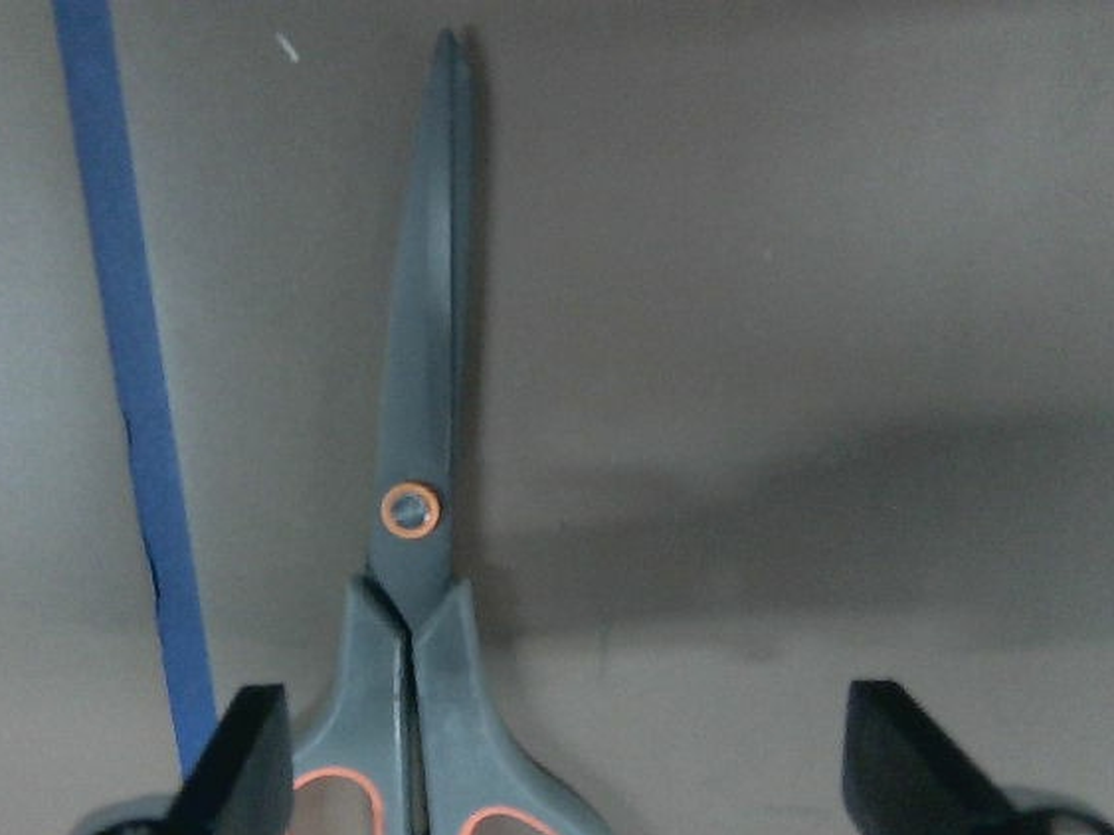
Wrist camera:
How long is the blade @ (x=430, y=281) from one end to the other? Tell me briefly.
That's around 102 mm.

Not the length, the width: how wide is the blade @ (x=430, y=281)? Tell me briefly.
13 mm, roughly.

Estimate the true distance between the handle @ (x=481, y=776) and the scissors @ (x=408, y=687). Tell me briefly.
It's about 23 mm.

